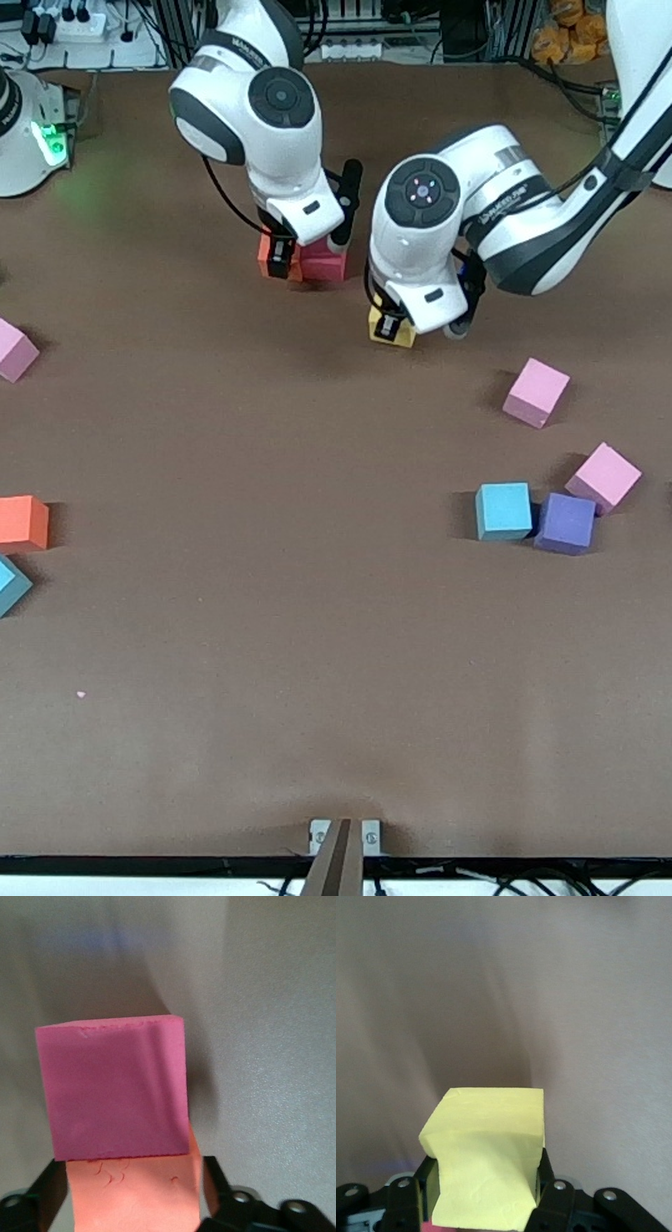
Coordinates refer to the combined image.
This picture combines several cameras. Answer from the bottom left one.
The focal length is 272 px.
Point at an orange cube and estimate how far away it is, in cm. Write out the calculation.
Position in the image: (133, 1193)
Endpoints: (71, 1196), (200, 1179)
Span in pixels = √((200 - 71)² + (1196 - 1179)²) = 130 px
True span ≈ 6.0 cm
Depth = focal length × true span / span in pixels = 272 × 6.0 / 130 = 12.6 cm
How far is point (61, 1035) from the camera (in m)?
0.109
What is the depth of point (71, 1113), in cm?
11.6
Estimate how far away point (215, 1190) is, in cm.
10.8
